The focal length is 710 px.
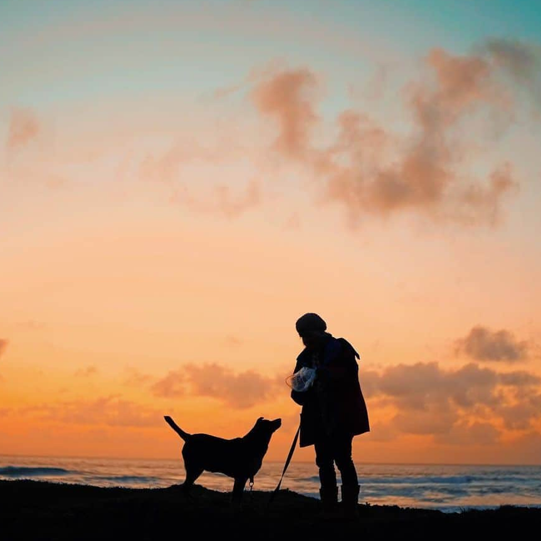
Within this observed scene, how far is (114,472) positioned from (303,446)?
55.5m

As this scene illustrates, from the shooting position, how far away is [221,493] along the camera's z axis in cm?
1383

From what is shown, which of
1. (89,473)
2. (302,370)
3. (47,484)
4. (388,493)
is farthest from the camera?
(89,473)

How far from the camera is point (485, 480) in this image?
201 ft

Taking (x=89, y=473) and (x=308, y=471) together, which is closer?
(x=89, y=473)

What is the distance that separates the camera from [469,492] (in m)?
44.6

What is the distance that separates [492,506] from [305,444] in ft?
88.4

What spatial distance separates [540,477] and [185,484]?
242 feet

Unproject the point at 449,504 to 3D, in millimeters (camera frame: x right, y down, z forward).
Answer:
(8624, 11302, 34439)

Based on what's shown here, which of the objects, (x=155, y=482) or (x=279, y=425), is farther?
(x=155, y=482)

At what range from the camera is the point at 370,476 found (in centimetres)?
7224

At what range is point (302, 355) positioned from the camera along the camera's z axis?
393 inches

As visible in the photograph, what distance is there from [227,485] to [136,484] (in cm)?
1040

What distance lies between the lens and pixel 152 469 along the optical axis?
2897 inches

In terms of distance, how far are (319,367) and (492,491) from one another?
39329mm

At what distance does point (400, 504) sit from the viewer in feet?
109

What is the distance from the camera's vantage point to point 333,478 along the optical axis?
9760 millimetres

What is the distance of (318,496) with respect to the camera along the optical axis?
33688mm

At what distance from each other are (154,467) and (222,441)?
72912 mm

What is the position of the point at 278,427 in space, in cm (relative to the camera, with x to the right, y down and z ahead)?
(11, 220, 996)

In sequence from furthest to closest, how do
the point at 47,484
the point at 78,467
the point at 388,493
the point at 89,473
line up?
1. the point at 78,467
2. the point at 89,473
3. the point at 388,493
4. the point at 47,484

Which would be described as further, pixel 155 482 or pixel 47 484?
pixel 155 482

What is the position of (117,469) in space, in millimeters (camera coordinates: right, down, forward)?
(-14846, 19341, 69498)
